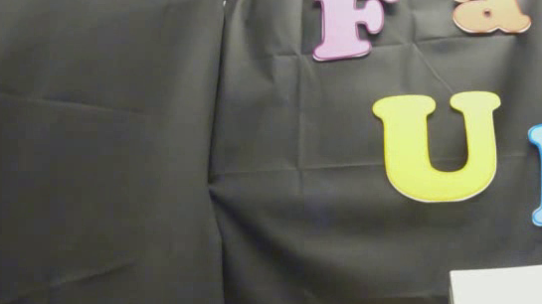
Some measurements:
Does the spot at (278, 67) or the spot at (101, 250) sit farther from the camera?
It's the spot at (278, 67).
Does the spot at (108, 117) or the spot at (407, 7) sit farther from the camera?
It's the spot at (407, 7).
Does the spot at (143, 90) or the spot at (89, 191) sit farther from the camera?
It's the spot at (143, 90).
Give me the depth of the spot at (483, 183).
Somewhere near 676 millimeters.
What's the length of the vector from the spot at (101, 250) to the spot at (278, 67)?
762 millimeters or so.
